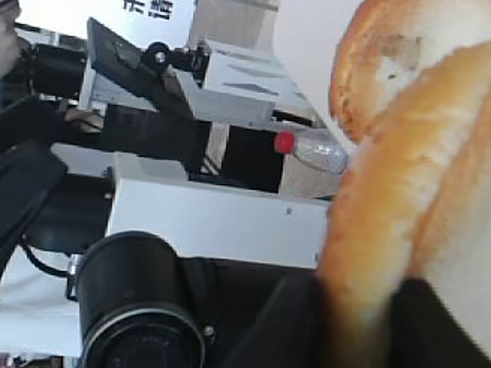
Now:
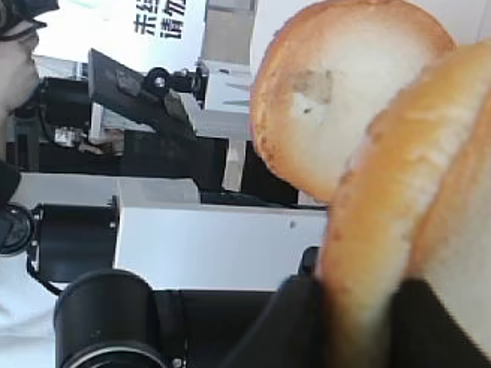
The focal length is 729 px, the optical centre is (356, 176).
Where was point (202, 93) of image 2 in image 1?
[202, 72]
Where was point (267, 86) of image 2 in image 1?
[356, 46]
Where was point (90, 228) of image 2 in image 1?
[82, 197]
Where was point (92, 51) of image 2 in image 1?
[90, 20]
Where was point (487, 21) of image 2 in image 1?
out of view
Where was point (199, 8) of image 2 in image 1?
out of view
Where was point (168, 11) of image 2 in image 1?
out of view
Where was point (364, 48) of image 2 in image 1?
[457, 18]
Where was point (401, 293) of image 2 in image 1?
on the gripper
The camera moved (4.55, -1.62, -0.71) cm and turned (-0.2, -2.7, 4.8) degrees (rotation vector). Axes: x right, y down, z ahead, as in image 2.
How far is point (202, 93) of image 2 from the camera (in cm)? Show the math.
In image 1: (202, 72)
Lens distortion: small
Without the rotation = (202, 72) rotated by (0.2, 2.7, -4.8) degrees = (229, 82)
Disparity in x = 229 - 202 = 27 px
Pixels from centre = 229 - 356 = -127 px
Depth = (focal length * move right - pixels from centre * move ahead) / disparity = (729 * 4.55 - (-127) * (-0.71)) / 27 = (3316.95 - 90.17) / 27 = 3226.78 / 27 = 119.5 cm
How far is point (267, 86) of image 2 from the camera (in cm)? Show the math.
In image 1: (356, 46)
Lens distortion: small
Without the rotation = (356, 46) rotated by (0.2, 2.7, -4.8) degrees = (379, 42)
Disparity in x = 379 - 267 = 112 px
Pixels from centre = 379 - 356 = 23 px
Depth = (focal length * move right - pixels from centre * move ahead) / disparity = (729 * 4.55 - 23 * (-0.71)) / 112 = (3316.95 - (-16.33)) / 112 = 3333.28 / 112 = 29.8 cm
